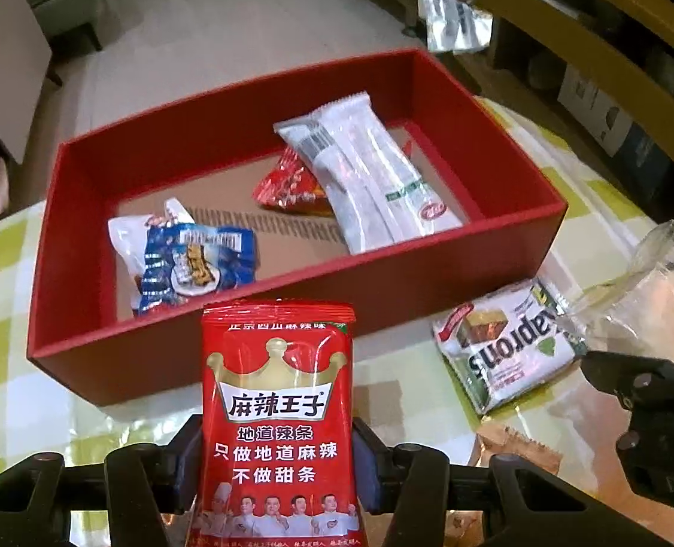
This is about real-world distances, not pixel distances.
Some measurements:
Distance of point (530, 384) relative to point (325, 211)? -> About 167 mm.
Point (268, 448) — depth? -> About 128 mm.
Work out how far point (229, 384) is from the camera's viewpoint. -> About 142 mm.
Which of the two, point (151, 74) or point (530, 384), is further from the camera? -> Point (151, 74).
Quick check: how far is point (229, 384) from point (637, 131)? -> About 607 mm.
What is the distance between the camera and point (230, 156)? -> About 339 mm.
Based on this photo, what's the distance between point (230, 156) and point (268, 448)? -> About 264 mm.
